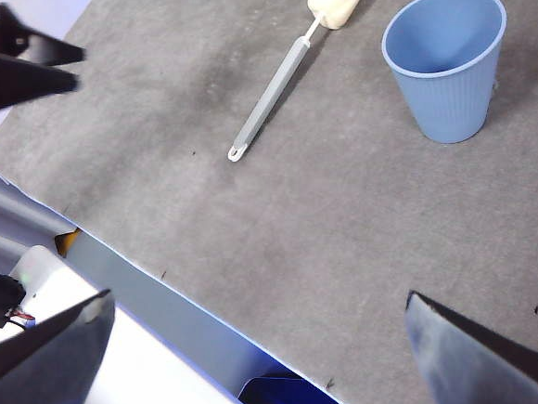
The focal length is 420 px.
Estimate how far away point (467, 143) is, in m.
0.372
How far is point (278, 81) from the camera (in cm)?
48.7
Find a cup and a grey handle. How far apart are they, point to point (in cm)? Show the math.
Cup: at (441, 42), depth ≈ 35.0 cm
Grey handle: at (293, 58), depth ≈ 48.8 cm
Gap in the image plane ≈ 12.0 cm
Depth gap = 48.8 - 35.0 = 13.8 cm
Total distance = √(gap in the image plane² + depth gap²) = √(12.0² + 13.8²) = 18.3 cm
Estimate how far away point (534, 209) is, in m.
0.326
